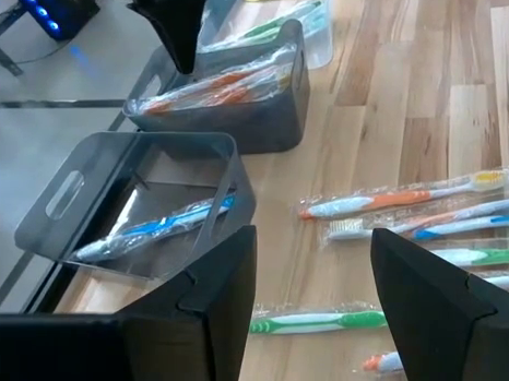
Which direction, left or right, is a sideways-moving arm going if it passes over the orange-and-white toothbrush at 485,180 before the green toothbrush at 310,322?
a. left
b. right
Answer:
a.
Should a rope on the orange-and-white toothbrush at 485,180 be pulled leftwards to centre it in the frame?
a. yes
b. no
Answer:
a.
